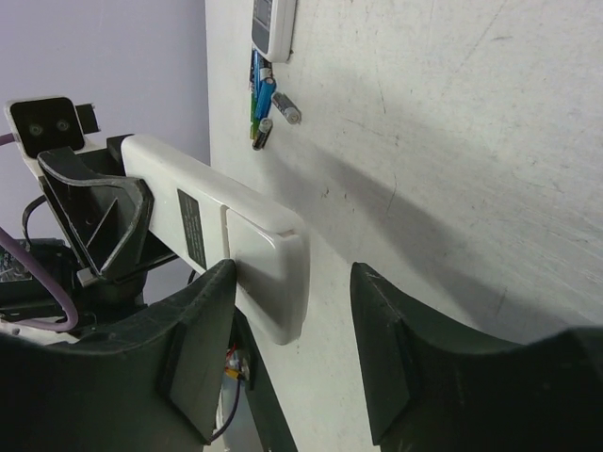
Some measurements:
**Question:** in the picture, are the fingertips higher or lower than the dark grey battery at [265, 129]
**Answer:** Lower

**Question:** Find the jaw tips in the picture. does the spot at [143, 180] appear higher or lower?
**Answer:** Higher

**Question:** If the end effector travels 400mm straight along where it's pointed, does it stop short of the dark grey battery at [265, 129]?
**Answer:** Nope

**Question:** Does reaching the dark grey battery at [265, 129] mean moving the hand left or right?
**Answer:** Left

